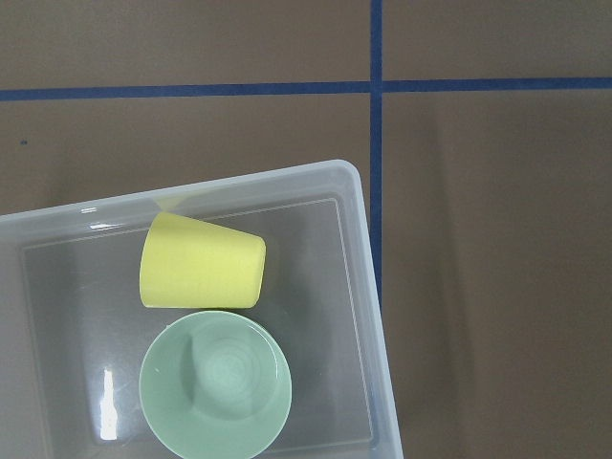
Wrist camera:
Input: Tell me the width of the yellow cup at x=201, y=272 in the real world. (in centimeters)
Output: Something like 9.1 centimeters.
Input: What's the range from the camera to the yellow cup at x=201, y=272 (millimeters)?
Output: 332 millimeters.
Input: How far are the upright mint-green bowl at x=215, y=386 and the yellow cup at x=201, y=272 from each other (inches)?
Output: Straight line: 4.6 inches.
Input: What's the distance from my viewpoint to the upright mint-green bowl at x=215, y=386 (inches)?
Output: Close to 15.2 inches.
